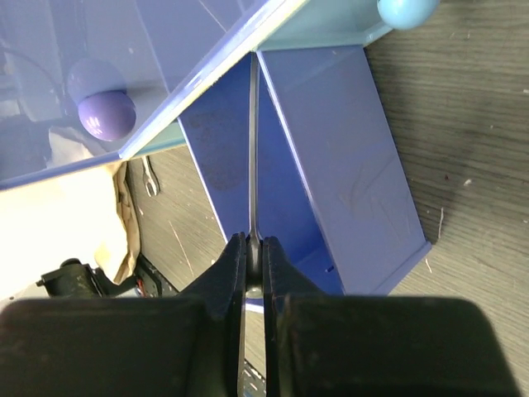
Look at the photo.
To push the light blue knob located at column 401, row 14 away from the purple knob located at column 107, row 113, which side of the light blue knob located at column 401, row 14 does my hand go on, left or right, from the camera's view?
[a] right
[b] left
b

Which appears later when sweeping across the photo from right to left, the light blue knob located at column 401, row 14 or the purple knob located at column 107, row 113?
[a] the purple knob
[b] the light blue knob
a

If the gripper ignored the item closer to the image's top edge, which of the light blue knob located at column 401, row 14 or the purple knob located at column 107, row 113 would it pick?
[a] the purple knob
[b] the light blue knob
a

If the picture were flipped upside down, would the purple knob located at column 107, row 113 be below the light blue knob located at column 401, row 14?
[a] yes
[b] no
b

